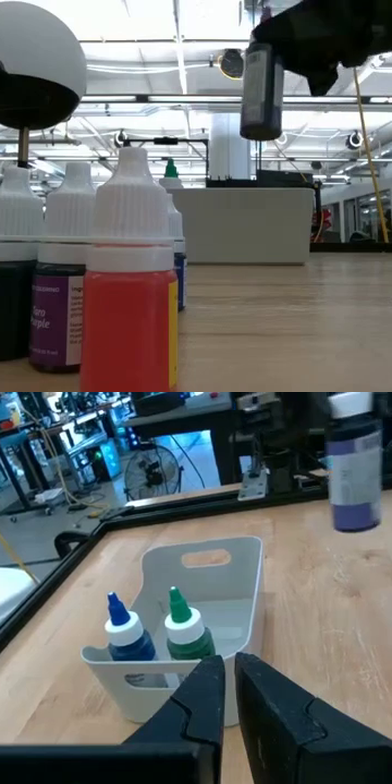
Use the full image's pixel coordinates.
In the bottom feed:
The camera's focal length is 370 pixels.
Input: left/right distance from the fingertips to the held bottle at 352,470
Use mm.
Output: Right: 104 mm
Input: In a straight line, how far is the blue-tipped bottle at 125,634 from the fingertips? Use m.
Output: Roughly 0.179 m
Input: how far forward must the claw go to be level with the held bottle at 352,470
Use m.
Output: Roughly 0.178 m
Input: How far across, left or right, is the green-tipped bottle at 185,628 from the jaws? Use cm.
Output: Left: 1.5 cm
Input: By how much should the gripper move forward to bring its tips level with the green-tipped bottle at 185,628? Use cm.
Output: Roughly 14.2 cm
